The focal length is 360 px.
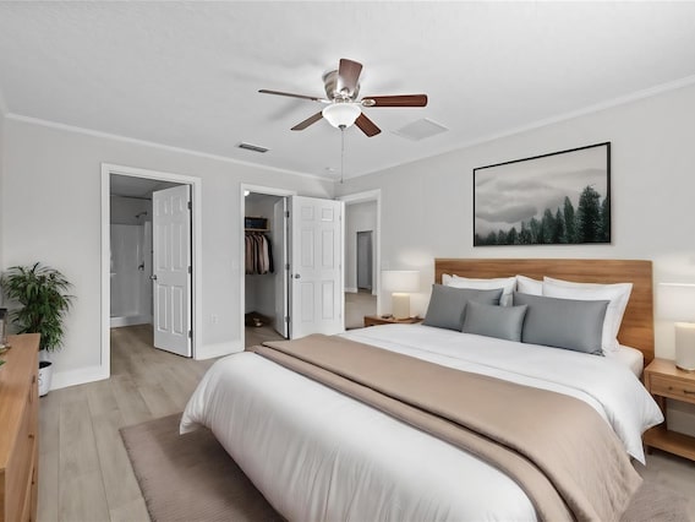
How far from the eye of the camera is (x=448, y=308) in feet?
10.5

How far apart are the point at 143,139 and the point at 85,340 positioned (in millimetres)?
2119

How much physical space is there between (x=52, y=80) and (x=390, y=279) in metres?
3.39

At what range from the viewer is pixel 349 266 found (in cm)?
888

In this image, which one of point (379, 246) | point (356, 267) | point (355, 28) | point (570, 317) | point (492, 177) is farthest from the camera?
point (356, 267)

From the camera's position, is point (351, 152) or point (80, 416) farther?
point (351, 152)

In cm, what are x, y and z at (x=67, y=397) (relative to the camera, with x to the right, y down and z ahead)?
(-247, 120, 315)

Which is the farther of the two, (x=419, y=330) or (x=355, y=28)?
(x=419, y=330)

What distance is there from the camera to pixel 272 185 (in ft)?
16.5

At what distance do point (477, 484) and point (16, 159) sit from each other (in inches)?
167

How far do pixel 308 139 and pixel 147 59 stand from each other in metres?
1.74

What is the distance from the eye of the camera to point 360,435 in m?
1.38

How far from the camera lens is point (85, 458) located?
7.34ft

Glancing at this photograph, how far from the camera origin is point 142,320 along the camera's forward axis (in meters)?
6.46

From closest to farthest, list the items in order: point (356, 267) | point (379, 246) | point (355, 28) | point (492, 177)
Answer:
point (355, 28) < point (492, 177) < point (379, 246) < point (356, 267)

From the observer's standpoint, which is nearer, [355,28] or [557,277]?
[355,28]

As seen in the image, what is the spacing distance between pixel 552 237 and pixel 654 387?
1.37 m

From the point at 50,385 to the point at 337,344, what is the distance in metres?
2.84

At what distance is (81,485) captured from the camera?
1984 mm

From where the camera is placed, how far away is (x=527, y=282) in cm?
311

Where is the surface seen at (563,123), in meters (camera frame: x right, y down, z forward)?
(1.87, -1.20, 3.18)

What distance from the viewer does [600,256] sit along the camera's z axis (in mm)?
2983

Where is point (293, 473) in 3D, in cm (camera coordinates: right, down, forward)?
(-23, 88, 150)
